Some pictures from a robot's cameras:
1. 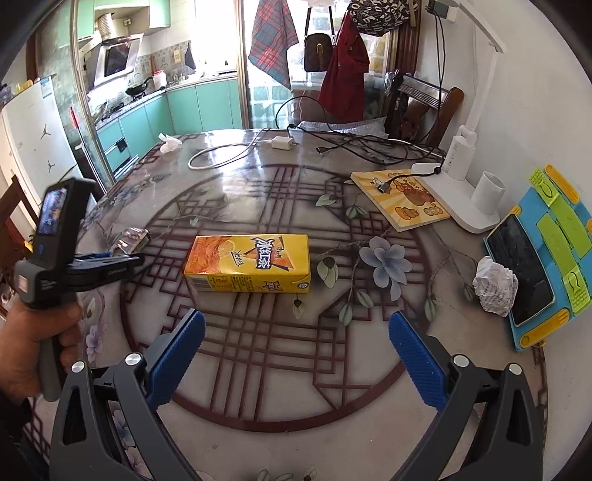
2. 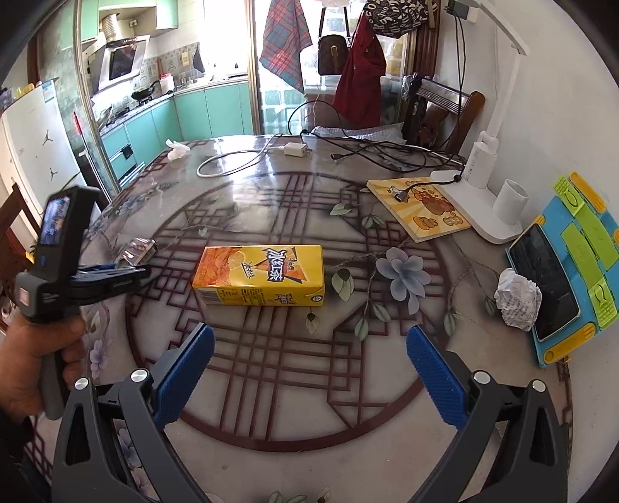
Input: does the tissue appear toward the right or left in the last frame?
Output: left
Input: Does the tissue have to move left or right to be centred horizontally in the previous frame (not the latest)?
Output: right
